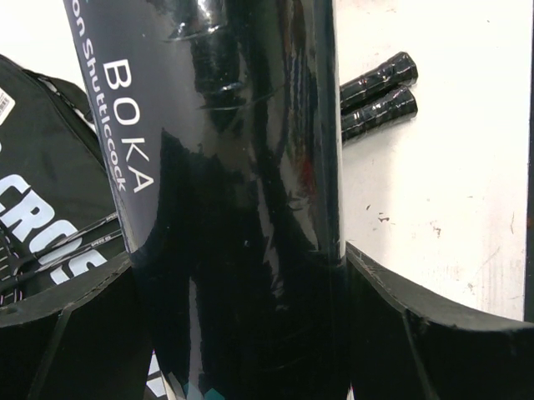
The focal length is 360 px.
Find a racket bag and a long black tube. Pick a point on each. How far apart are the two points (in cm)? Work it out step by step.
Racket bag: pixel (7, 162), depth ≈ 39.6 cm
Long black tube: pixel (210, 71), depth ≈ 7.8 cm
Gap across the image ≈ 27.2 cm
Depth gap = 39.6 - 7.8 = 31.8 cm
Total distance = √(gap across the image² + depth gap²) = √(27.2² + 31.8²) = 41.8 cm
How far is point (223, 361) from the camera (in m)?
0.099
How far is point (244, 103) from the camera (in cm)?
8.1
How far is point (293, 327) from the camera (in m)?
0.098
